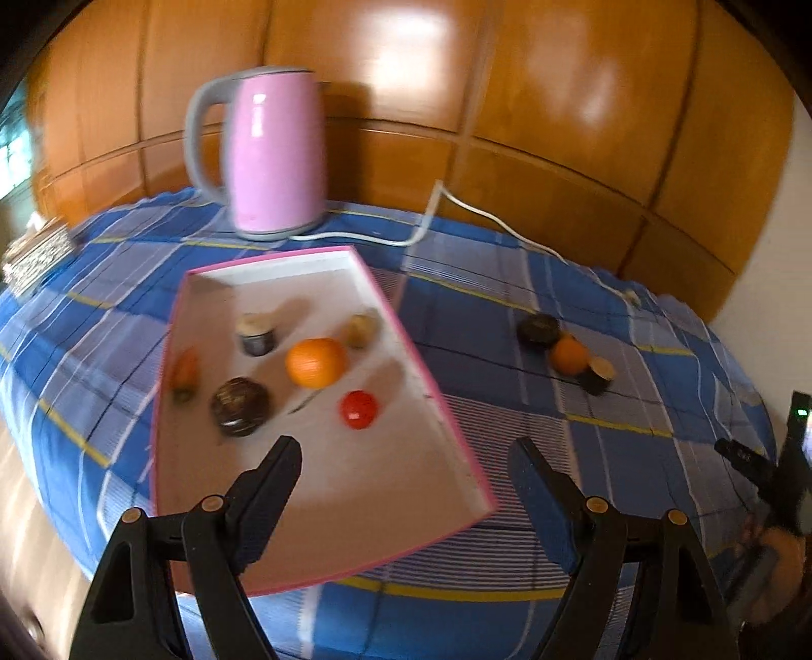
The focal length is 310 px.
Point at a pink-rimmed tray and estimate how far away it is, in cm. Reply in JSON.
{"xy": [452, 427], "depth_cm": 18.7}
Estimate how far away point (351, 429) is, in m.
0.205
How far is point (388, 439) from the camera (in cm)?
20.4
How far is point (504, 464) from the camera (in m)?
0.207
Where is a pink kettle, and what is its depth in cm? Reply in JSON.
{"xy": [274, 153], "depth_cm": 30.0}
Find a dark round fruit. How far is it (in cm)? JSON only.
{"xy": [240, 414], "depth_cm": 17.3}
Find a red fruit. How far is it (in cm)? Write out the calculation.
Location: (359, 409)
Opposite edges: (347, 393), (370, 424)
Span in the image = √((370 − 347)² + (424 − 393)²) = 39 px
Real span ≈ 2.5 cm
Depth = focal length × real span ÷ span in the image = 310 × 2.5 ÷ 39 = 19.9 cm
